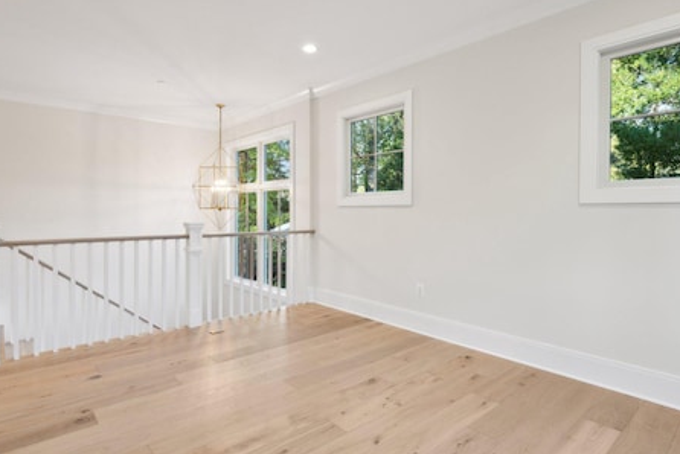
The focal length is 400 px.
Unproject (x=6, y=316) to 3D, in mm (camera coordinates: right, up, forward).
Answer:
(-3799, -1014, 4359)

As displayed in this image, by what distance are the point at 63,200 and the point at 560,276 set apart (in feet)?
18.3

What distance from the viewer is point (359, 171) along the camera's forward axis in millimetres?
4335

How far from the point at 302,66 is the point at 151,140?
2.99 meters

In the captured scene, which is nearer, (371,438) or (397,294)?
(371,438)

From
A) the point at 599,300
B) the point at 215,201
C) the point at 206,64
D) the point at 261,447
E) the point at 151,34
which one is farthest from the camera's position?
the point at 215,201

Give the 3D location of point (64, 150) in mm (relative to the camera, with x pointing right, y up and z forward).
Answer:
(-3572, 995, 4965)

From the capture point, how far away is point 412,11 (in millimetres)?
2916

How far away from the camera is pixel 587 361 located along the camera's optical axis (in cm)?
267

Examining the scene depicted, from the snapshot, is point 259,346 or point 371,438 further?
point 259,346

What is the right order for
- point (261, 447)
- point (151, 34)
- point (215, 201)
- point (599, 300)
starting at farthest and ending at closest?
1. point (215, 201)
2. point (151, 34)
3. point (599, 300)
4. point (261, 447)

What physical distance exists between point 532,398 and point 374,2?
2.76m

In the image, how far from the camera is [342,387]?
250 cm

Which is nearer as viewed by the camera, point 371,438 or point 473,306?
point 371,438

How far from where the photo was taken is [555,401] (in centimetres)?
240

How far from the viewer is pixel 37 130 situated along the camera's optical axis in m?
4.77

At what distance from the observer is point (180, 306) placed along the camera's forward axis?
6147 mm

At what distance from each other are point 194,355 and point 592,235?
2894 mm

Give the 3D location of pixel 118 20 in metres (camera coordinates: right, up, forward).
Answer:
(-1.69, 1.57, 2.93)

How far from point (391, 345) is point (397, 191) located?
146 cm

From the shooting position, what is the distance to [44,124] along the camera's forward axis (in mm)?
4820

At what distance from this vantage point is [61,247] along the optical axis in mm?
4912

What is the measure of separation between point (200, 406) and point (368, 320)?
2057 millimetres
